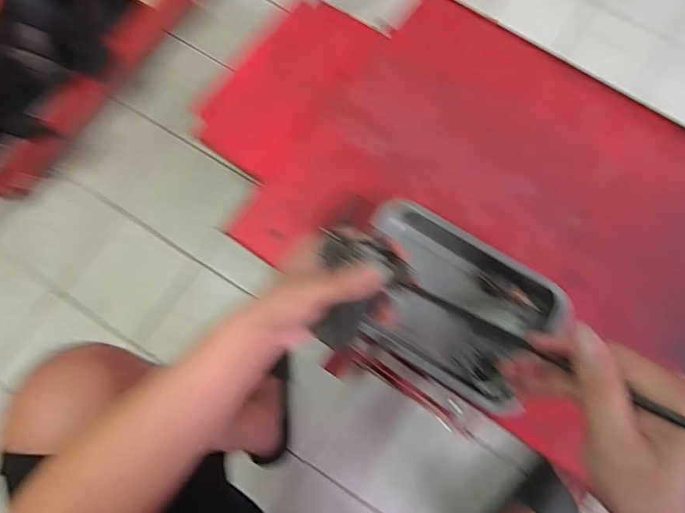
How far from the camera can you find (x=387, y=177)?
80.4cm

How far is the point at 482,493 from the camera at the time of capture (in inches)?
30.39

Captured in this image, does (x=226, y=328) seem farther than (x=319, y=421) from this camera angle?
No

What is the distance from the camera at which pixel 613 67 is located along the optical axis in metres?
0.942

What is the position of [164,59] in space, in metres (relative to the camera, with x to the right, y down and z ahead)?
(-0.392, -0.439, 1.032)

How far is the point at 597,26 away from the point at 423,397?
2.875 ft

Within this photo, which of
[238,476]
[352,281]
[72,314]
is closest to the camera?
[352,281]

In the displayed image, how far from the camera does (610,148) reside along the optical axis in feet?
2.624

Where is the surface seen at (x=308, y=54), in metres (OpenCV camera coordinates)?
(-0.060, -0.358, 0.809)

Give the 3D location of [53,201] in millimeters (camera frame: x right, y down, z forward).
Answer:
(-599, -115, 980)

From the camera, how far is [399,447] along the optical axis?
829 millimetres

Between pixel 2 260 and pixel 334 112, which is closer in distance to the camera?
pixel 334 112

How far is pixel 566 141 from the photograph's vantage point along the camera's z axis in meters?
0.819

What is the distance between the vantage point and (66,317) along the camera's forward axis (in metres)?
0.944

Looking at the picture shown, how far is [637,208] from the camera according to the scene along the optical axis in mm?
754

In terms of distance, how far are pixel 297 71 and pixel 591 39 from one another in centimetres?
65.9

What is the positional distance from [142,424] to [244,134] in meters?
0.568

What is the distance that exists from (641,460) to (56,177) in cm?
109.6

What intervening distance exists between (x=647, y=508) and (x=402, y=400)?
0.602 meters

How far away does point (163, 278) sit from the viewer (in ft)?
3.103

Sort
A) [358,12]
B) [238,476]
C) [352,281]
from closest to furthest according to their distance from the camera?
[352,281]
[238,476]
[358,12]

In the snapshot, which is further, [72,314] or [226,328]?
[72,314]

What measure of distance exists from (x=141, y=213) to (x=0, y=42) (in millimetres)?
423
